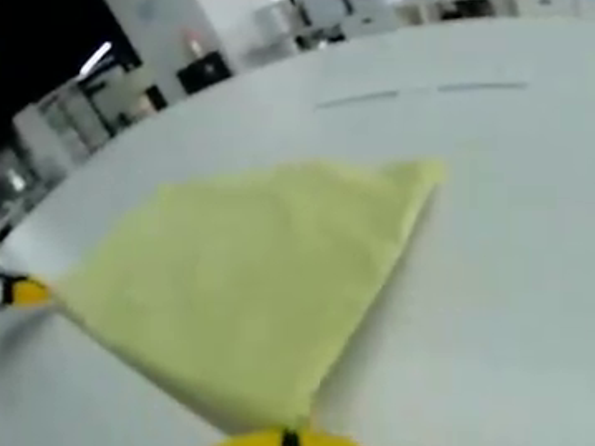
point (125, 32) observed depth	2.711m
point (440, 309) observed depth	0.152m
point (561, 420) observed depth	0.085m
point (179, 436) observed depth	0.144m
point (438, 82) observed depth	0.401m
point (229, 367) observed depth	0.160m
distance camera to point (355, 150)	0.323m
